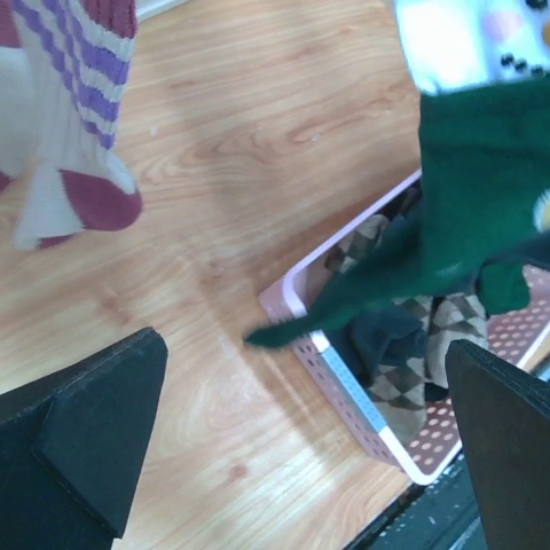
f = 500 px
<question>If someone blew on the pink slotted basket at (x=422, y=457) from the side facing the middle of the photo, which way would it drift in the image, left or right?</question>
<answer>Right.</answer>
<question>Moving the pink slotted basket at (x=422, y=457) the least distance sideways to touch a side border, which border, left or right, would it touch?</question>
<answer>Right.</answer>
